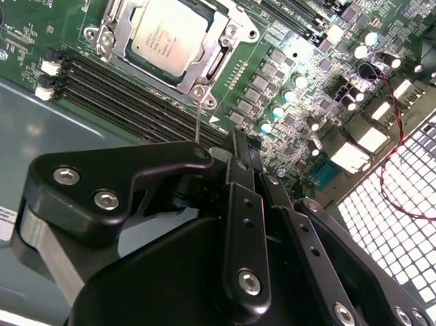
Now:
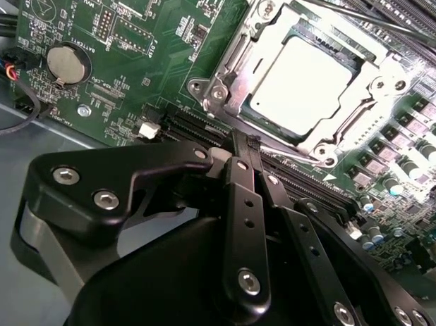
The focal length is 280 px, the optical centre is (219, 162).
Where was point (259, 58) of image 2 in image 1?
[132, 7]
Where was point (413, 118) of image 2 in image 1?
[266, 63]
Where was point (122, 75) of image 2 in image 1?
[30, 23]
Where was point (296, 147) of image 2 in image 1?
[177, 88]
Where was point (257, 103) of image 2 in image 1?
[137, 47]
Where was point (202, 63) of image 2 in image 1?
[93, 13]
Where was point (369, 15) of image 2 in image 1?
out of view
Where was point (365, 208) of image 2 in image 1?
hidden
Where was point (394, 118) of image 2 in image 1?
[255, 64]
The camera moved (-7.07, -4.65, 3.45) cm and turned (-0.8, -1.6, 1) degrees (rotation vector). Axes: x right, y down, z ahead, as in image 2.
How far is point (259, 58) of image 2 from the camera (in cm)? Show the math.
Match in image 1: (132, 7)
Lens distortion: small
With the camera's turn undone = (132, 7) rotated by (0.8, 1.6, -1) degrees = (137, 5)
Parallax in x = 137 − 259 = -122 px
Pixels from centre = 137 − 219 = -82 px
Depth = (focal length × move right − pixels from centre × move ahead) ÷ parallax = (280 × (-7.07) − (-82) × 3.45) ÷ (-122) = (-1979.6 − (-282.9)) ÷ (-122) = -1696.7 ÷ (-122) = 13.9 cm
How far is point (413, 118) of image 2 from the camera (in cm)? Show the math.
Match in image 1: (266, 63)
Lens distortion: small
With the camera's turn undone = (266, 63) rotated by (0.8, 1.6, -1) degrees = (273, 57)
Parallax in x = 273 − 413 = -140 px
Pixels from centre = 273 − 219 = 54 px
Depth = (focal length × move right − pixels from centre × move ahead) ÷ parallax = (280 × (-7.07) − 54 × 3.45) ÷ (-140) = (-1979.6 − 186.3) ÷ (-140) = -2165.9 ÷ (-140) = 15.5 cm
